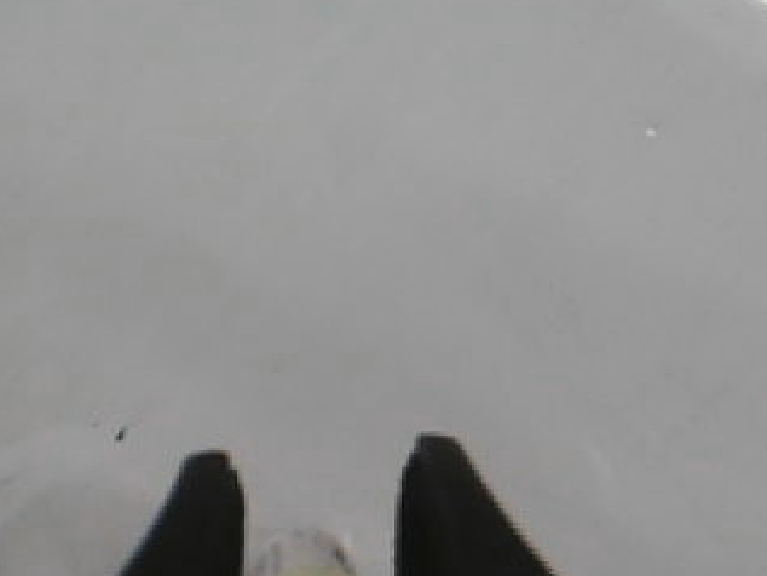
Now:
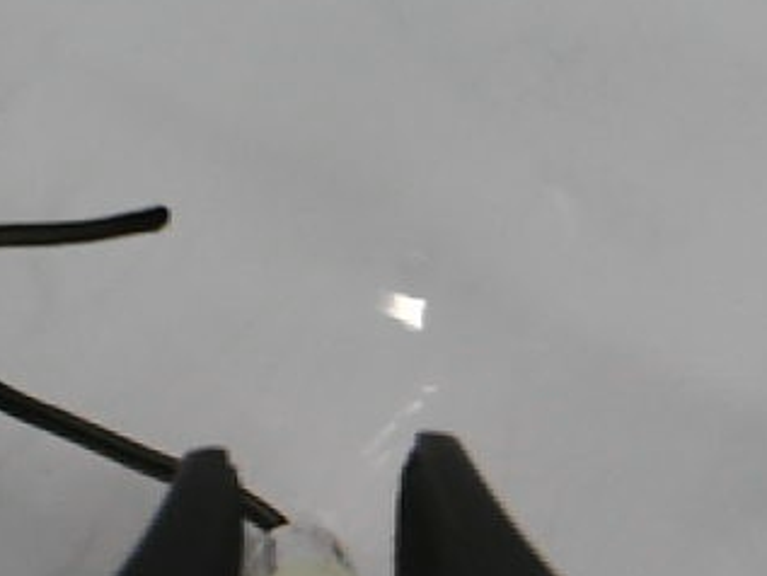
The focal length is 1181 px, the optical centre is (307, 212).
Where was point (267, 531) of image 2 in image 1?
on the gripper
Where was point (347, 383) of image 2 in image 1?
out of view
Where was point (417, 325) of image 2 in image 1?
out of view
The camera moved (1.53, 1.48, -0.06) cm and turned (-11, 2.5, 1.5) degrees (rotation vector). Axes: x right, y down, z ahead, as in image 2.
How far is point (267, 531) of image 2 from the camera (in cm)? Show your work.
In image 1: it moves with the camera, so can't triangulate
Depth ≈ 9.5 cm
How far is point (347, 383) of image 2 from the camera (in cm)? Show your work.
In image 1: out of view, so can't triangulate
Depth ≈ 19.1 cm
